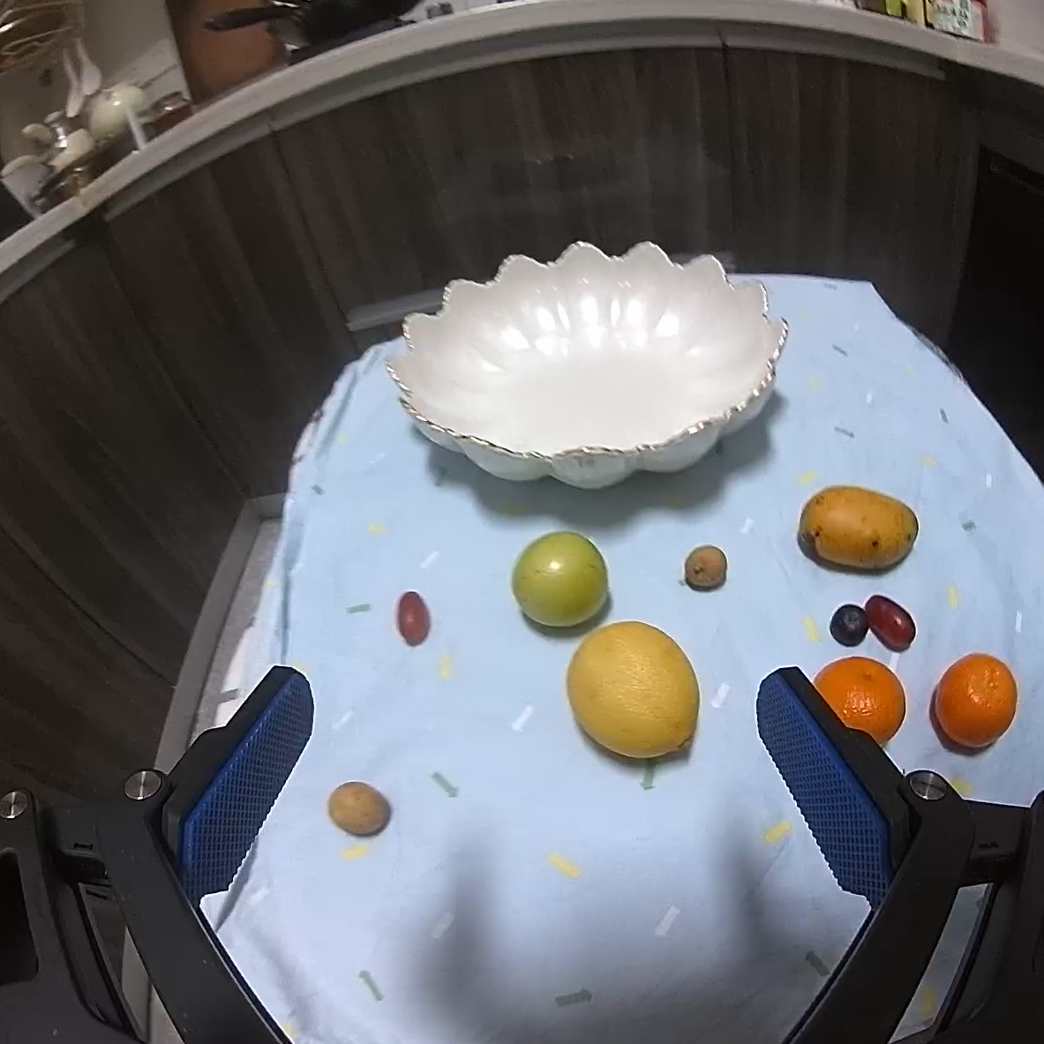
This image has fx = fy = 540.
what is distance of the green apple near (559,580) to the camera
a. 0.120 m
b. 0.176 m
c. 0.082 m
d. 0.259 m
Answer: d
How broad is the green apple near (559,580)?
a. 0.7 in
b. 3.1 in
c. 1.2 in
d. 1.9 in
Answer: d
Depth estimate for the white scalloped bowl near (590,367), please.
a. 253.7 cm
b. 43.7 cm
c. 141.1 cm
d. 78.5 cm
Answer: b
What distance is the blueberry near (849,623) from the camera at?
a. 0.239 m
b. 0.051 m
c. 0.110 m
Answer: a
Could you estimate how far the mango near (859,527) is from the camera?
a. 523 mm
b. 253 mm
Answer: b
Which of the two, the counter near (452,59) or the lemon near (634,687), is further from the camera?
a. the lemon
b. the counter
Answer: b
